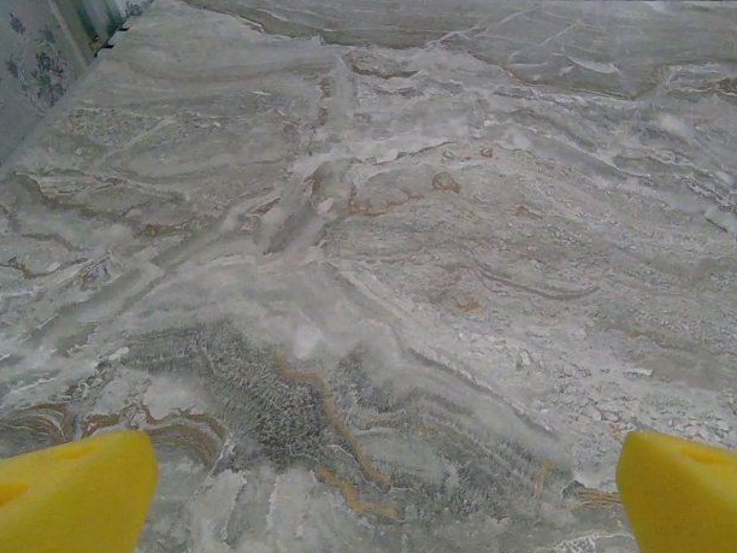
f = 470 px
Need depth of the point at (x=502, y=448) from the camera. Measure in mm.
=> 155 millimetres
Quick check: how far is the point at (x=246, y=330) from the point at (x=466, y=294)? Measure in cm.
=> 9.0 centimetres
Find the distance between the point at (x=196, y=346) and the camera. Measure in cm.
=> 18.5 centimetres
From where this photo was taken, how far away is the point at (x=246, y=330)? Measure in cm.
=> 18.9 centimetres
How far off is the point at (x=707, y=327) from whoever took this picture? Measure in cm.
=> 18.0 centimetres
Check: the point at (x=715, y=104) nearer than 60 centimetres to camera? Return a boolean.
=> True
